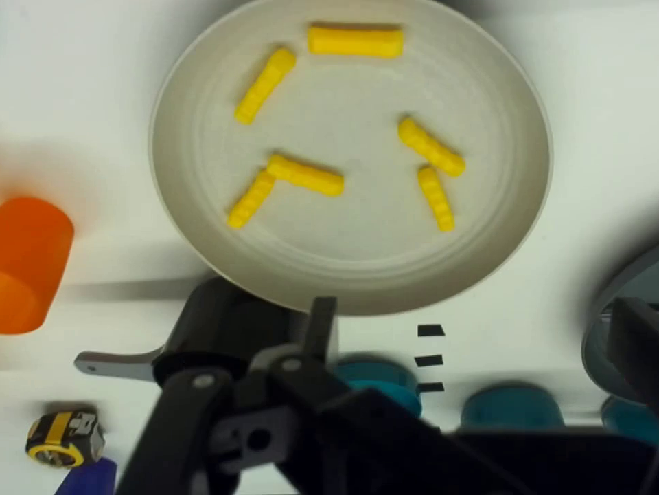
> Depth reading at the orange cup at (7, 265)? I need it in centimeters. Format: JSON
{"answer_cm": 34.2}
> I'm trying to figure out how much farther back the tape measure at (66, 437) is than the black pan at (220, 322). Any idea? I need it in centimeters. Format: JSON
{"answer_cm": 18.1}
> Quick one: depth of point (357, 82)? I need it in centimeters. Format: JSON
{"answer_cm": 30.3}
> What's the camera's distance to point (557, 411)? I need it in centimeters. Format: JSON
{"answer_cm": 51.4}
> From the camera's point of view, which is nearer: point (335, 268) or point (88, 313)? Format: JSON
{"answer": "point (335, 268)"}
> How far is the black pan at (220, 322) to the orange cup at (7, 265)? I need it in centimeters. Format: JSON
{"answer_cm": 13.9}
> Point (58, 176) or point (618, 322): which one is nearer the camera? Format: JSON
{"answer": "point (618, 322)"}
